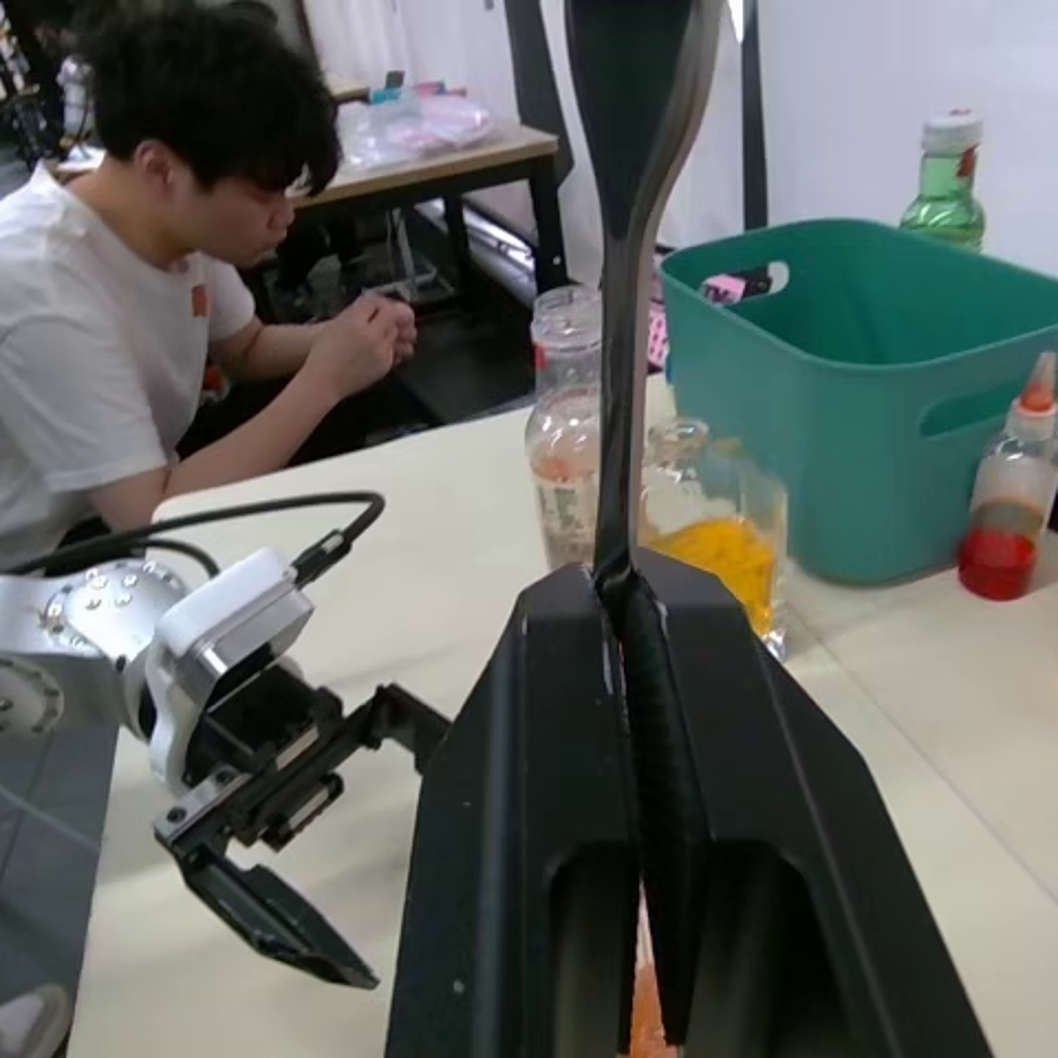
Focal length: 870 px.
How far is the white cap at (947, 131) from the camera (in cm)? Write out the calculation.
Real span ≈ 4.2 cm
Opposite edges: (924, 131), (981, 131)
Span in pixels = 981 - 924 = 57 px
Depth = focal length × real span / span in pixels = 870 × 4.2 / 57 = 64.1 cm
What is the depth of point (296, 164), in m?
0.91
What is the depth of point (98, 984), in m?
0.36
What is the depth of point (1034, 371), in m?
0.45
